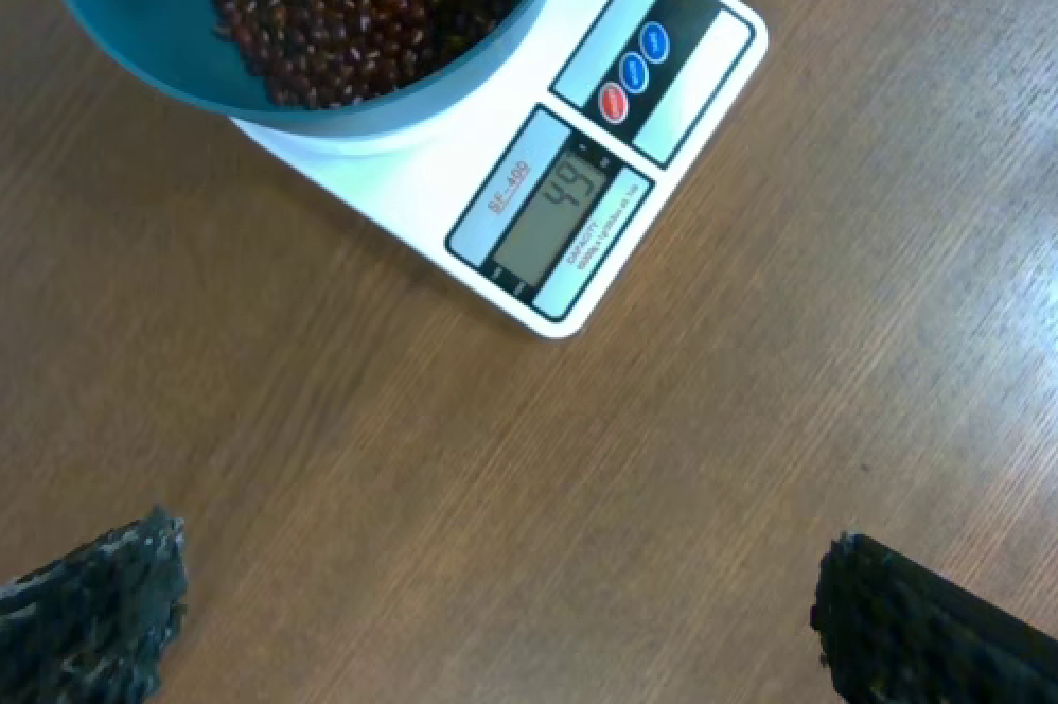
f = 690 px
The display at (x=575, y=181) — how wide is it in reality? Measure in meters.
0.020 meters
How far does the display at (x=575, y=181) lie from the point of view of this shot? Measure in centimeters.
26.9 centimeters
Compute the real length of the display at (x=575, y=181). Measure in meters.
0.051 meters
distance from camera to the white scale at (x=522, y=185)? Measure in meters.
0.269 meters
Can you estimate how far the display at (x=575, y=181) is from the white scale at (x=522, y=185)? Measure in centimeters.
2.1 centimeters
